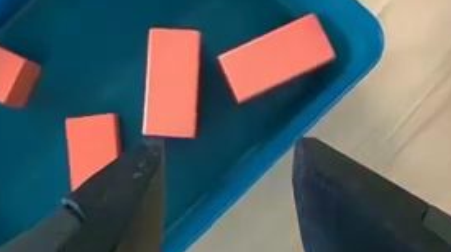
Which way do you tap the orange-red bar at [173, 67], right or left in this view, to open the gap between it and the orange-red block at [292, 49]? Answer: left
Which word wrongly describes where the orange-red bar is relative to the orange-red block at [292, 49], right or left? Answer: right
